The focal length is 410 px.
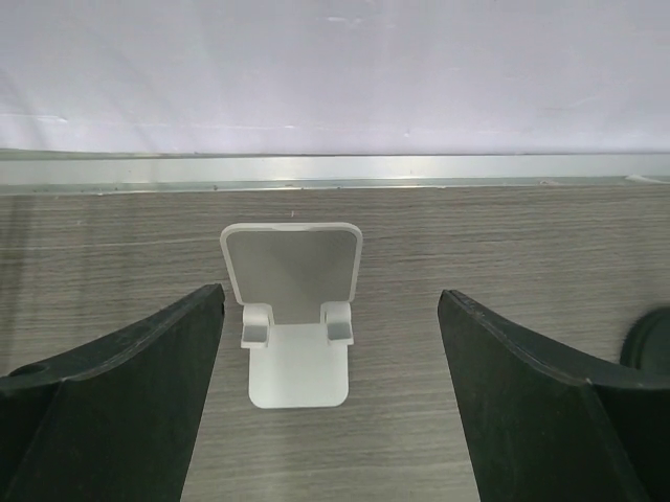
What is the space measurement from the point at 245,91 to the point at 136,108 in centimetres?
8.7

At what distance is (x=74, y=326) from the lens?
0.920ft

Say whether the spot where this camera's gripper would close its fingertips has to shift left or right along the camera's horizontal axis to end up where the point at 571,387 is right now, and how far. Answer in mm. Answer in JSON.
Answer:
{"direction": "right", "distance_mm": 41}

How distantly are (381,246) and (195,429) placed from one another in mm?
210

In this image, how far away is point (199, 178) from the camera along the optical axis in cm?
33.6

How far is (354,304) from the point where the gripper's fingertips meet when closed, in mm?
150

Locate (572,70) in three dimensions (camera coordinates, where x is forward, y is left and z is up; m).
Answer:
(0.277, -0.161, 0.123)

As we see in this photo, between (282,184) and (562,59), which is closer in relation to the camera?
(562,59)

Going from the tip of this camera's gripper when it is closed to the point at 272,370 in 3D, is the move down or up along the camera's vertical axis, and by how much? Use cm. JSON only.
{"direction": "down", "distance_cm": 6.2}

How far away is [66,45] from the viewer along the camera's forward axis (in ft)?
0.84

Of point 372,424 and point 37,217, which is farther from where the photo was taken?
point 37,217

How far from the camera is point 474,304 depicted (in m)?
0.12

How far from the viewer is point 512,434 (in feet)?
0.29

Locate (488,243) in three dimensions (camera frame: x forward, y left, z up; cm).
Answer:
(31.6, -11.7, 0.6)

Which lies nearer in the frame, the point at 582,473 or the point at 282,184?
the point at 582,473

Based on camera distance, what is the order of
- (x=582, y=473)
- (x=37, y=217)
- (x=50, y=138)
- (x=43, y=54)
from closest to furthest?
(x=582, y=473), (x=43, y=54), (x=37, y=217), (x=50, y=138)

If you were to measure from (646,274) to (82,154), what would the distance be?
46.3cm

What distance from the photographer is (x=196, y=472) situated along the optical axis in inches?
10.23

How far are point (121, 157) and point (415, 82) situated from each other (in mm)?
243

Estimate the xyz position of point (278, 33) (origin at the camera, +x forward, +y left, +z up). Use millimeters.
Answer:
(247, 35, 131)

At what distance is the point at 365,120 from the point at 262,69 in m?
0.09

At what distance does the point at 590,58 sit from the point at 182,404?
1.018 feet

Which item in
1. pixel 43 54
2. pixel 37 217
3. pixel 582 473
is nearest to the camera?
pixel 582 473

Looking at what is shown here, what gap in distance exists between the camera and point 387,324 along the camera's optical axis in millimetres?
294

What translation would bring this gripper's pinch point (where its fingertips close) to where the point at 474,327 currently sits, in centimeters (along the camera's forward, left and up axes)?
(-3.8, -4.0, -0.3)

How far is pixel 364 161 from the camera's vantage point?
350 millimetres

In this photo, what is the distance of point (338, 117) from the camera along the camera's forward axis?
32.0 centimetres
